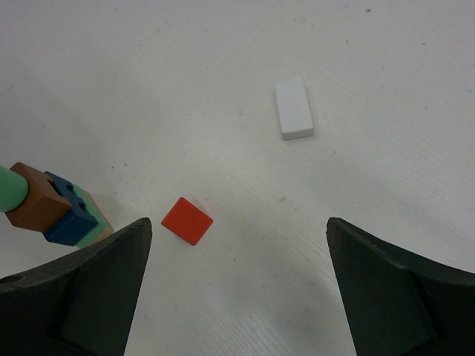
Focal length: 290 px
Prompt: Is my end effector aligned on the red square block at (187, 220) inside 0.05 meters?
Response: no

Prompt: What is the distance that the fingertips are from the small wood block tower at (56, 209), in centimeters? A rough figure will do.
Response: I'd put it at 16 centimeters.

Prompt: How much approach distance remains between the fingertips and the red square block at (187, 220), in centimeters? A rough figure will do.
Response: 6 centimeters in the pointing direction.

